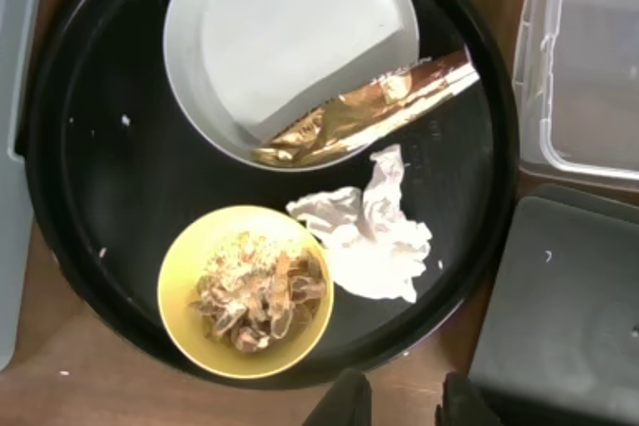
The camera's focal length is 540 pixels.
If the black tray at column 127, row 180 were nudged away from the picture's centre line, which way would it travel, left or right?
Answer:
left
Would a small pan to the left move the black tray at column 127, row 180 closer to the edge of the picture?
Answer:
no
